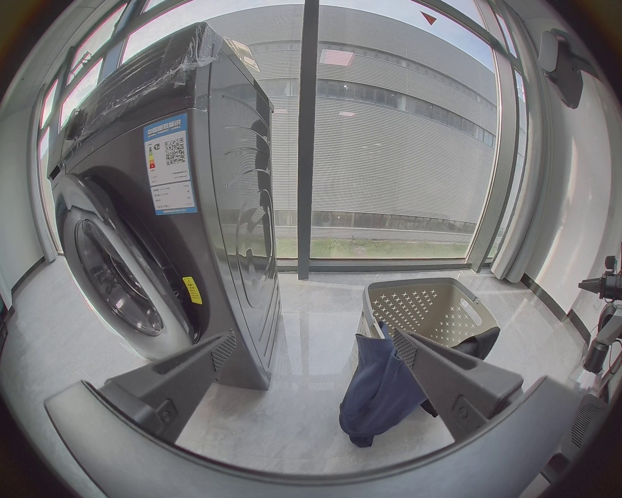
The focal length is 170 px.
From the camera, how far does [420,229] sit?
1077 millimetres

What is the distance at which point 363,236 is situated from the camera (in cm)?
109.1

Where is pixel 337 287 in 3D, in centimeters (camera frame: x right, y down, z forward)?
(15.7, 22.8, 97.7)

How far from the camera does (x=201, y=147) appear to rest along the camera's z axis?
147 millimetres

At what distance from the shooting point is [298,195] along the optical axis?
0.791m

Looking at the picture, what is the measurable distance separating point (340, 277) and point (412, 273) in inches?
21.54

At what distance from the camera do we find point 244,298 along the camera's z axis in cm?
30.3

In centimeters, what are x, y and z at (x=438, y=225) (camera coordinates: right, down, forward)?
(94.5, -17.2, 106.5)

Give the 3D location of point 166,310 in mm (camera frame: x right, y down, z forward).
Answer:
(-206, 87, 186)

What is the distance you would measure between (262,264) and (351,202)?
28.81 inches

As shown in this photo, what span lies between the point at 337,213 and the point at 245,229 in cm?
78.5

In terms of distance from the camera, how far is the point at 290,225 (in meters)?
1.009

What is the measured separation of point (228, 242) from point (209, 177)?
3.86 inches

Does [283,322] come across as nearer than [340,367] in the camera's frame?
No

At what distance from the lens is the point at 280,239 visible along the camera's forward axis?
3.470 feet

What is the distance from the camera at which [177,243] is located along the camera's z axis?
0.187 meters

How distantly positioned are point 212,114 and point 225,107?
0.042 metres

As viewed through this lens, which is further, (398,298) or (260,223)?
(398,298)

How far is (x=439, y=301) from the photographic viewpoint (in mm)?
512

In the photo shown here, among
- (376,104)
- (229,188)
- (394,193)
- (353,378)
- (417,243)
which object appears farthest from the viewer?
(417,243)

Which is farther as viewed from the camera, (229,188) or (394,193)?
(394,193)

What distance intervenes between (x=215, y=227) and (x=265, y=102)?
384 mm

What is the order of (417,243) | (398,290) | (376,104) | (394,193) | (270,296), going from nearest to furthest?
1. (398,290)
2. (270,296)
3. (376,104)
4. (394,193)
5. (417,243)
